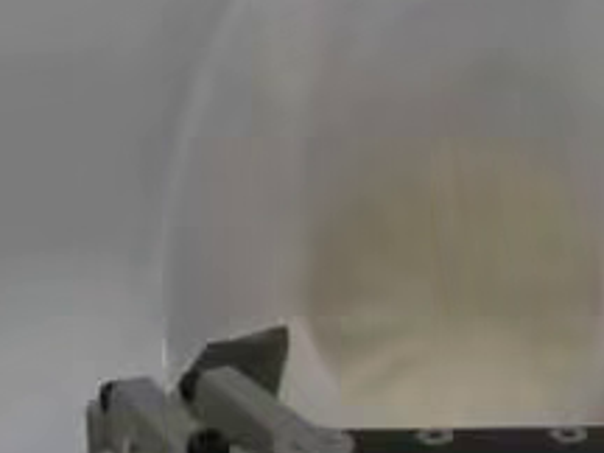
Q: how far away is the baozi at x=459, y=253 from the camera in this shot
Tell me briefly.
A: Maybe 25.9 cm.
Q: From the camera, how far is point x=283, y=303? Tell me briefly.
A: Somewhere near 25.0 cm.
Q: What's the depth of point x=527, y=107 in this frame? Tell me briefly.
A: Maybe 25.4 cm.
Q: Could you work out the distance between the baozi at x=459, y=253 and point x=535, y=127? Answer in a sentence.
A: My estimate is 4.2 cm.
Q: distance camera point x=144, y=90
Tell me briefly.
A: 25.2 cm from the camera.
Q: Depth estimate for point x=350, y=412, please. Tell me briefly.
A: Roughly 26.1 cm.
